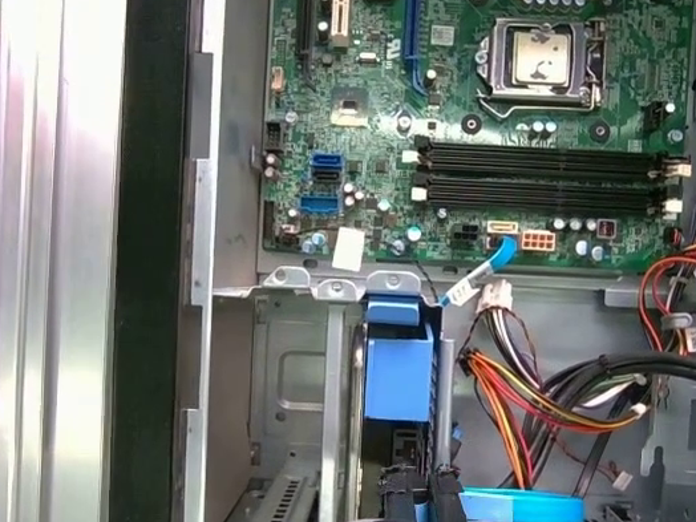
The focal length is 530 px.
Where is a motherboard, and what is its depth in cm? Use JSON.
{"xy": [457, 109], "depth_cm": 31.1}
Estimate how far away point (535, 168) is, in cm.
30.7
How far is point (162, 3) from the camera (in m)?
0.154
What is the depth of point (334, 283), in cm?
17.2
